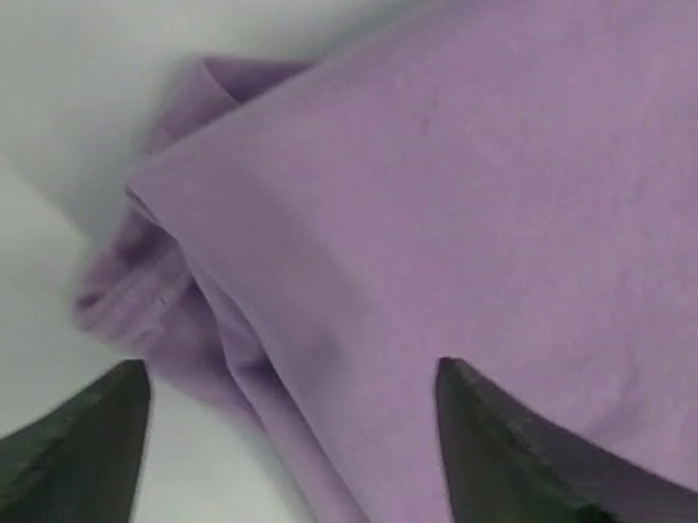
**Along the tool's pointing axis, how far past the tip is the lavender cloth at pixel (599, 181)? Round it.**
The lavender cloth at pixel (599, 181): 8 centimeters.

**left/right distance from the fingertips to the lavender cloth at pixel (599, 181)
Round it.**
About 9 centimeters to the right.

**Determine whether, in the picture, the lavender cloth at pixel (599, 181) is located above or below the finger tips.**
The lavender cloth at pixel (599, 181) appears above the finger tips in the picture.

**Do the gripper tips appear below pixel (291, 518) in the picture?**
No.

